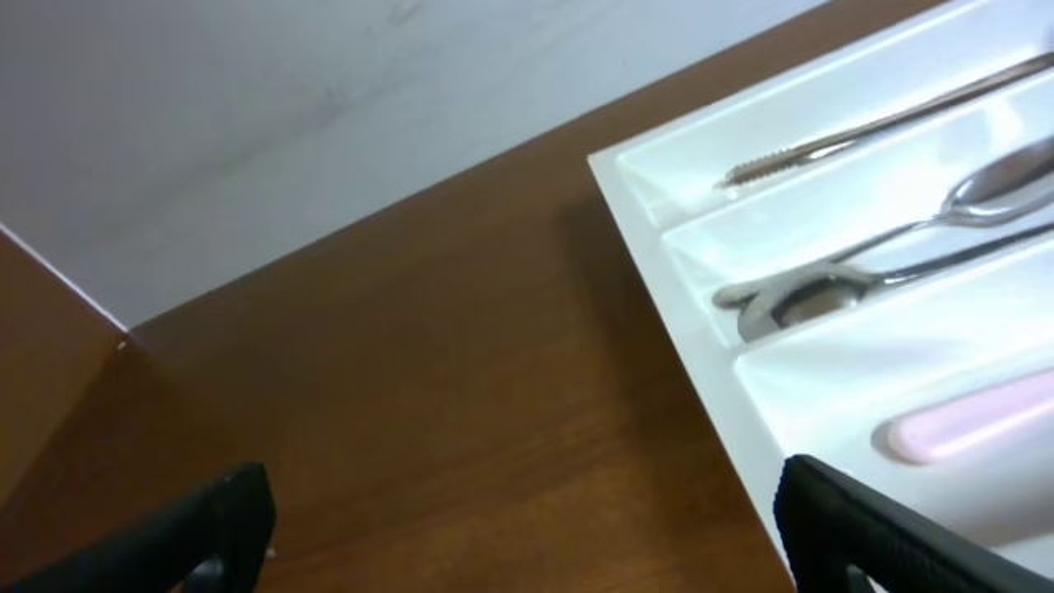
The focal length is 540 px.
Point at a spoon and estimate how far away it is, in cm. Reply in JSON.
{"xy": [985, 203], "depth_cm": 28.1}
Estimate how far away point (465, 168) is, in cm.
61.5
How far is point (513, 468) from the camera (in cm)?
29.0
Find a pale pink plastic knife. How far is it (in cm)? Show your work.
Pixel: (952, 427)
Endpoints: (967, 395), (983, 444)
Apparent size = √((983 - 967)² + (444 - 395)²) = 52 px
Physical size ≈ 2.0 cm
Distance from the camera = focal length × physical size / apparent size = 540 × 2.0 / 52 = 20.8 cm
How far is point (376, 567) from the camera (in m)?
0.28
